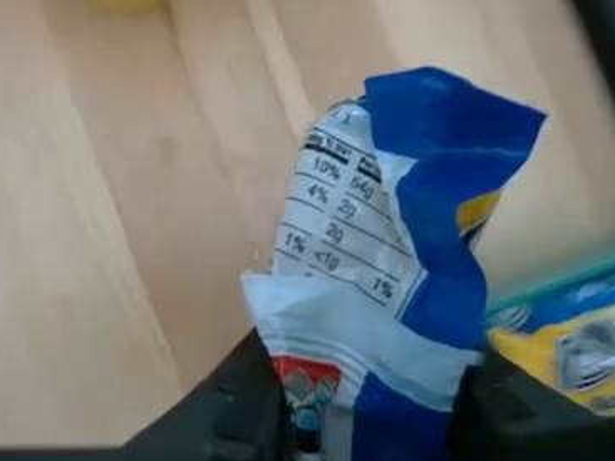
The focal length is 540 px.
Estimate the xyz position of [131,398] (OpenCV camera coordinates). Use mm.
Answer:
(-70, 66, 210)

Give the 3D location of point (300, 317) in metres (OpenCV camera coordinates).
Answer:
(-0.001, 0.012, 0.076)

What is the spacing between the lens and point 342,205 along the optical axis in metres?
0.082

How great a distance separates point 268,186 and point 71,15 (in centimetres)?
11.0

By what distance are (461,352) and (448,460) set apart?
0.014 meters

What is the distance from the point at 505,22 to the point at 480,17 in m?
0.013

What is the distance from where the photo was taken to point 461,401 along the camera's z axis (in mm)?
70

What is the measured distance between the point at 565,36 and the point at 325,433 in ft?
0.847

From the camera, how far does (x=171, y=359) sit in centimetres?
21.4

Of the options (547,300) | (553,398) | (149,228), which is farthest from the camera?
(149,228)

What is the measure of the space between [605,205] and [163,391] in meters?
0.217

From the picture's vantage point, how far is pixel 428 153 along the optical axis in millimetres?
80

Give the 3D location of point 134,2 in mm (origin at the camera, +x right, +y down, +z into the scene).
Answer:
(-73, -96, 229)

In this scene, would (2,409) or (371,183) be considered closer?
(371,183)

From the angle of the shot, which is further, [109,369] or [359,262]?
[109,369]

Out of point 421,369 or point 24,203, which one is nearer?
point 421,369

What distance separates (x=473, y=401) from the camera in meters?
0.068

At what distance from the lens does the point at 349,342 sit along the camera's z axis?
0.076 m

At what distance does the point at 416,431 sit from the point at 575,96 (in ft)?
0.786

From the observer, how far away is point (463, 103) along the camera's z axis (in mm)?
80

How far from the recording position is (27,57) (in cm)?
22.0

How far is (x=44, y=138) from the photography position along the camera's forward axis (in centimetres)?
21.7

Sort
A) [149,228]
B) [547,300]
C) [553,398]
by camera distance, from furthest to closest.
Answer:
[149,228] → [547,300] → [553,398]
